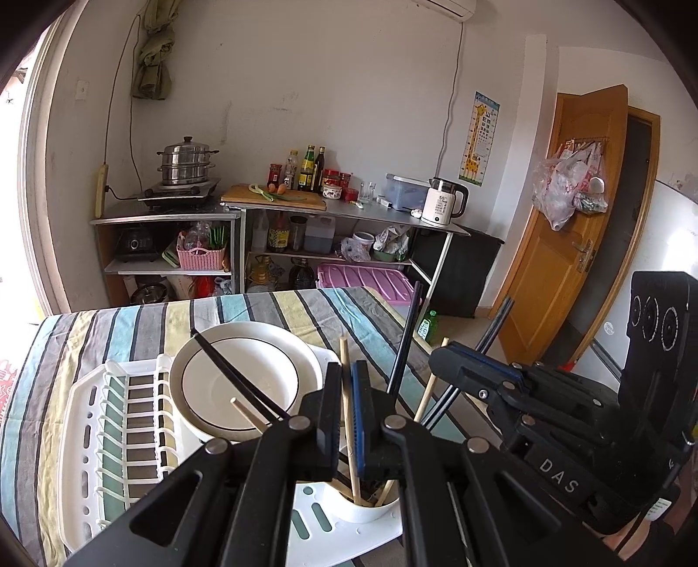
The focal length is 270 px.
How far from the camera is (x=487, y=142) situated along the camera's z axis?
57.74 inches

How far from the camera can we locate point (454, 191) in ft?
3.83

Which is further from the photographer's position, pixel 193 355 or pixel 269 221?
pixel 269 221

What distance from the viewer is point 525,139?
1.35m

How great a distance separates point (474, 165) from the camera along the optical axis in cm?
155.6

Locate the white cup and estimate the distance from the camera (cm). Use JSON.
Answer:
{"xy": [371, 510], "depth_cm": 16.1}

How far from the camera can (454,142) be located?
1435 mm

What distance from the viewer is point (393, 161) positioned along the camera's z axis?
143.4 centimetres

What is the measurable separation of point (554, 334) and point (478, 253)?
31.65 inches

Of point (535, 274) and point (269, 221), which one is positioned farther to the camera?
point (535, 274)

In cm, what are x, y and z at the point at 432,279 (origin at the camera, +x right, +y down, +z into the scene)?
(48.6, -11.5, 142.9)

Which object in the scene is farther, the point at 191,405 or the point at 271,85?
the point at 271,85

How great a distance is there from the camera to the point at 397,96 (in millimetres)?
1217

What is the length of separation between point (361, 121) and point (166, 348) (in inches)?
58.03

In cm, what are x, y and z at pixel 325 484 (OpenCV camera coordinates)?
(-1.9, 18.4, 22.1)

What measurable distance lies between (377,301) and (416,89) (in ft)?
4.82

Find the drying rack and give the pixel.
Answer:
(83,436)

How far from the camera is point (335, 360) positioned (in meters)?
0.37

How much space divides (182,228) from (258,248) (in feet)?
1.43
